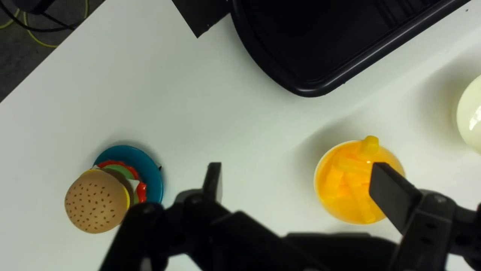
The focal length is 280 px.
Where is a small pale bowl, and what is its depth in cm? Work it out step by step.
Position in the image: (318, 175)
Opposite edges: (338, 218), (376, 137)
Apparent size = √((376 - 338)² + (218 - 137)²) = 89 px
Actual size ≈ 8.5 cm
Depth = focal length × actual size / apparent size = 280 × 8.5 / 89 = 26.7 cm
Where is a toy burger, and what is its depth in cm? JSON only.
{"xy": [97, 201], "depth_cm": 27.9}
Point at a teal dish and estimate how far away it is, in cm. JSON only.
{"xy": [152, 177], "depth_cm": 32.3}
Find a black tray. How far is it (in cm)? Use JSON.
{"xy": [306, 88], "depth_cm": 26.0}
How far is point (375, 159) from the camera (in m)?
0.252
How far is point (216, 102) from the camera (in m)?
0.310
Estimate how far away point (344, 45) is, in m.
0.278
